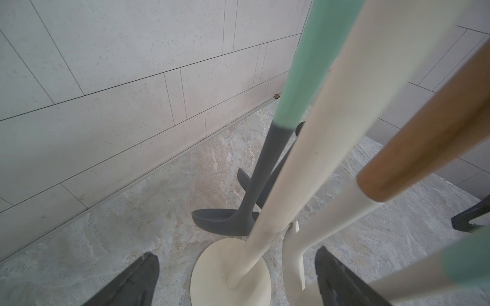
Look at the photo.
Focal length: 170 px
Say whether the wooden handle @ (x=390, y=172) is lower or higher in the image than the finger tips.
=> higher
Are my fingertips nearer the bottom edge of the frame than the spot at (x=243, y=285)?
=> no
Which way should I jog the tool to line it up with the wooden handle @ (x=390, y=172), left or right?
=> right
